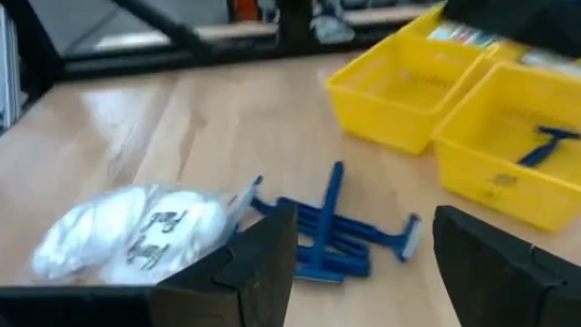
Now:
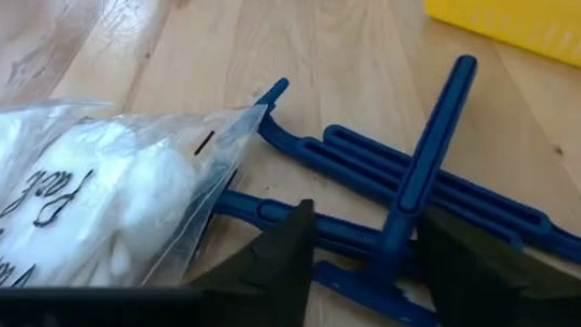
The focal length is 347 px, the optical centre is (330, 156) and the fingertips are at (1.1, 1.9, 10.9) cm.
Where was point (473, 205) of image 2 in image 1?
[348, 226]
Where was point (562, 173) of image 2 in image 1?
[394, 203]
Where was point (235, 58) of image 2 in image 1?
[236, 156]
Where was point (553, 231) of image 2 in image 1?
[377, 233]
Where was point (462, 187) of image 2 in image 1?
[345, 218]
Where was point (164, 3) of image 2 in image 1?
[192, 124]
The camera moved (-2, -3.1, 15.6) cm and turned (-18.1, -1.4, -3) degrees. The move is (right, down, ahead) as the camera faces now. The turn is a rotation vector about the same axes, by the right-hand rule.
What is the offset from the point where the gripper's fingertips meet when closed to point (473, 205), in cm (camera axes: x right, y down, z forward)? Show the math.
In image 1: (348, 226)
Lens distortion: small
With the camera's turn undone = (348, 226) rotated by (18.1, 1.4, 3) degrees = (356, 116)
Parallax in x = 356 − 473 = -117 px
Pixels from centre = 356 − 330 = 26 px
Depth = (focal length × move right − pixels from centre × move ahead) / parallax = (347 × (-2) − 26 × 15.6) / (-117) = (-694 − 405.6) / (-117) = -1099.6 / (-117) = 9.4 cm
Right of the camera = (x − centre x) × depth / focal length = (473 − 330) × 9.4 / 347 = 3.9 cm
Down from the camera = (y − centre y) × depth / focal length = (205 − 156) × 9.4 / 347 = 1.3 cm
From the fingertips = (right, down, depth) − fingertips = (3.9, 1.3, 9.4) − (1.1, 1.9, 10.9) = (2.8, -0.6, -1.5) cm
Between the fingers? maybe
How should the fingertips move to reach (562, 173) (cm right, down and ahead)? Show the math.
In image 1: (394, 203)
Lens distortion: small
With the camera's turn undone = (394, 203) rotated by (18.1, 1.4, 3) degrees = (404, 96)
Parallax in x = 404 − 562 = -158 px
Pixels from centre = 404 − 330 = 74 px
Depth = (focal length × move right − pixels from centre × move ahead) / parallax = (347 × (-2) − 74 × 15.6) / (-158) = (-694 − 1154.4) / (-158) = -1848.4 / (-158) = 11.7 cm
Right of the camera = (x − centre x) × depth / focal length = (562 − 330) × 11.7 / 347 = 7.8 cm
Down from the camera = (y − centre y) × depth / focal length = (173 − 156) × 11.7 / 347 = 0.6 cm
From the fingertips = (right, down, depth) − fingertips = (7.8, 0.6, 11.7) − (1.1, 1.9, 10.9) = (6.7, -1.3, 0.8) cm
Between the fingers? no
